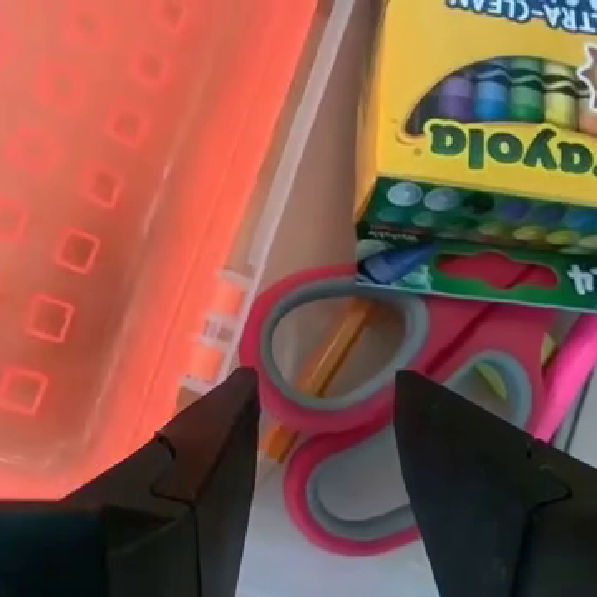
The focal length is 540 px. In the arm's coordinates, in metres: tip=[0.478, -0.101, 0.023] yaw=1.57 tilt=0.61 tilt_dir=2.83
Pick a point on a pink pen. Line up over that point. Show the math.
Pink pen: pixel (567, 370)
Spot straight below the gripper: (315, 401)
Offset right in the image ≈ 0.069 m
Offset up in the image ≈ 0.009 m
Image right, in the arm's axes = (cos(yaw), sin(yaw)) = (cos(1.57), sin(1.57)) = (0.001, 1.000)
Image up, in the arm's axes = (-sin(yaw), cos(yaw)) = (-1.000, 0.001)
Move = offset right · image right + offset up · image up = 0.069 · (0.001, 1.000) + 0.009 · (-1.000, 0.001) = (-0.009, 0.069) m
Goal = tip + move = (0.478, -0.101) + (-0.009, 0.069) = (0.469, -0.032) m
Length of the move = √((-0.009)² + 0.069²) = 0.070 m
Lined up before moving (within 0.02 m)? 0.070 ≥ 0.02, so no
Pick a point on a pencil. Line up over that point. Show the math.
Pencil: pixel (322, 359)
Spot straight below the gripper: (315, 401)
Offset right in the image ≈ 0.004 m
Offset up in the image ≈ 0.011 m
Image right, in the arm's axes = (cos(yaw), sin(yaw)) = (cos(1.57), sin(1.57)) = (0.001, 1.000)
Image up, in the arm's axes = (-sin(yaw), cos(yaw)) = (-1.000, 0.001)
Move = offset right · image right + offset up · image up = 0.004 · (0.001, 1.000) + 0.011 · (-1.000, 0.001) = (-0.011, 0.004) m
Goal = tip + move = (0.478, -0.101) + (-0.011, 0.004) = (0.467, -0.097) m
Length of the move = √((-0.011)² + 0.004²) = 0.012 m
Lined up before moving (within 0.02 m)? 0.012 < 0.02, so yes
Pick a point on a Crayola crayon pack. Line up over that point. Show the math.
Crayola crayon pack: pixel (531, 135)
Spot straight below the gripper: (315, 401)
Offset right in the image ≈ 0.042 m
Offset up in the image ≈ 0.057 m
Image right, in the arm's axes = (cos(yaw), sin(yaw)) = (cos(1.57), sin(1.57)) = (0.001, 1.000)
Image up, in the arm's axes = (-sin(yaw), cos(yaw)) = (-1.000, 0.001)
Move = offset right · image right + offset up · image up = 0.042 · (0.001, 1.000) + 0.057 · (-1.000, 0.001) = (-0.057, 0.042) m
Goal = tip + move = (0.478, -0.101) + (-0.057, 0.042) = (0.421, -0.059) m
Length of the move = √((-0.057)² + 0.042²) = 0.071 m
Lined up before moving (within 0.02 m)? 0.071 ≥ 0.02, so no
